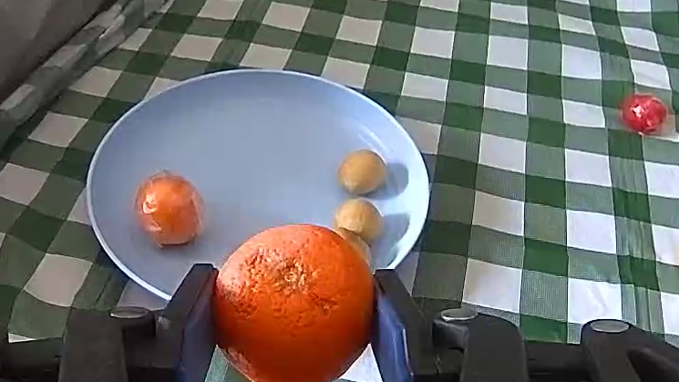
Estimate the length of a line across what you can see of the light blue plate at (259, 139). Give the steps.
Actual size ~ 19.6 cm
Edge pixels: (87, 199), (420, 154)
Size in the image = sqrt((420 - 87)**2 + (199 - 154)**2) = 336 px
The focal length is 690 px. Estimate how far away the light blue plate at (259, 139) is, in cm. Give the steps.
Distance = focal length * actual size / size in the image = 690 * 19.6 / 336 = 40.3 cm
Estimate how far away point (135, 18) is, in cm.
53.8
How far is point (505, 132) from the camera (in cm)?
45.8
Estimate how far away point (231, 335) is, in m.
0.124
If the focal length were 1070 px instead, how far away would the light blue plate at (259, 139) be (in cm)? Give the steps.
Distance = focal length * actual size / size in the image = 1070 * 19.6 / 336 = 62.4 cm
